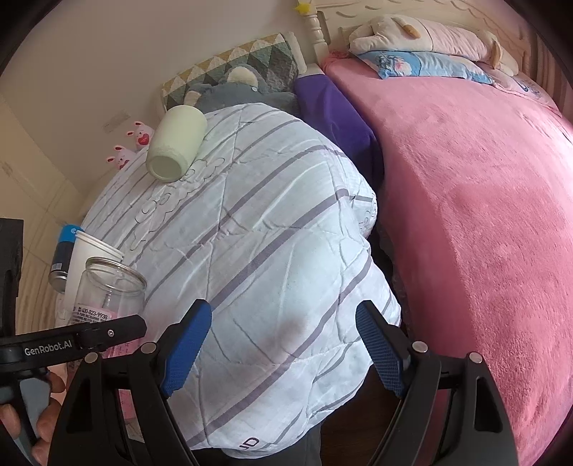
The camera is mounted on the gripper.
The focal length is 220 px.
Of the jar at pixel [109, 297] and the pink bed at pixel [465, 214], the camera is farther from the pink bed.
In the comparison between the spot at [307, 138] and the spot at [183, 258], the closer to the camera is the spot at [183, 258].
Ranking the spot at [291, 176] and the spot at [379, 153] by depth, the farther comes out as the spot at [379, 153].
The spot at [124, 97] has a depth from the camera of 851 mm.
